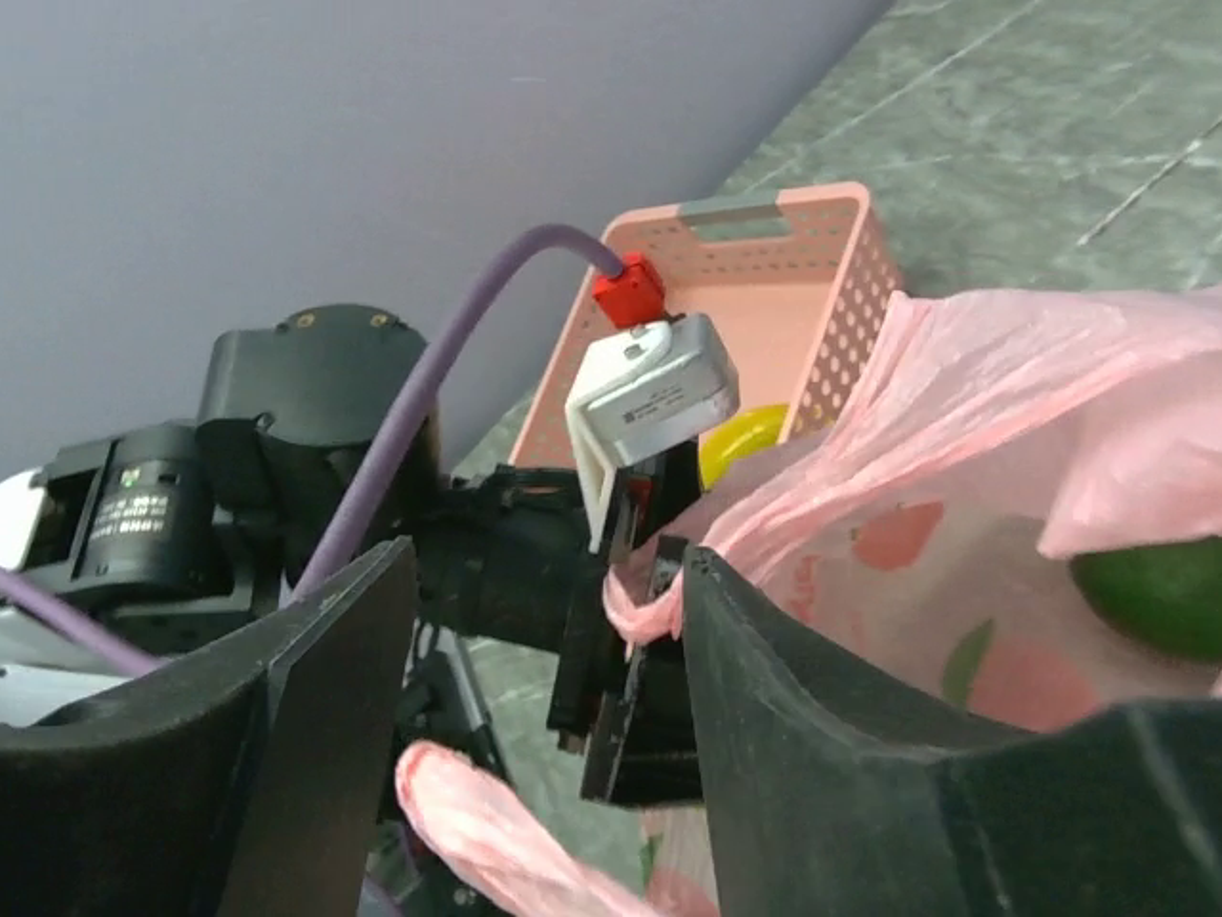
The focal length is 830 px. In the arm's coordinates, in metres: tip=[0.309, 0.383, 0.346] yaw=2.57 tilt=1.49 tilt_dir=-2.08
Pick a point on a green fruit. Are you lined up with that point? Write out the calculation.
Green fruit: pixel (1171, 593)
Where the gripper would land, going straight down: (1042, 826)
Offset right in the picture ≈ 0.081 m
Offset up in the picture ≈ 0.068 m
Picture right, in the arm's axes = (cos(yaw), sin(yaw)) = (cos(2.57), sin(2.57)) = (-0.841, 0.541)
Picture up, in the arm's axes = (-sin(yaw), cos(yaw)) = (-0.541, -0.841)
Move = offset right * picture right + offset up * picture up = 0.081 * (-0.841, 0.541) + 0.068 * (-0.541, -0.841) = (-0.105, -0.013) m
Goal = tip + move = (0.309, 0.383) + (-0.105, -0.013) = (0.204, 0.370) m
Distance to move = sqrt((-0.105)^2 + (-0.013)^2) = 0.106 m
Lined up (within 0.02 m)? 0.106 >= 0.02, so no
